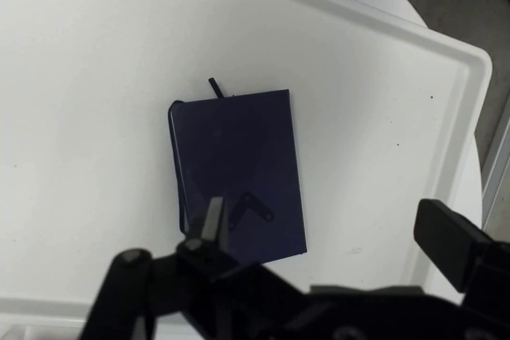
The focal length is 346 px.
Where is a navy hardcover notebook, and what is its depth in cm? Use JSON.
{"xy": [241, 155], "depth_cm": 41.2}
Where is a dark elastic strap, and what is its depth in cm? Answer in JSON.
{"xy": [176, 156], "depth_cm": 39.3}
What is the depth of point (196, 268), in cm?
10.5
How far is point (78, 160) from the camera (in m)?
0.385
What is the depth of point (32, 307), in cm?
38.8
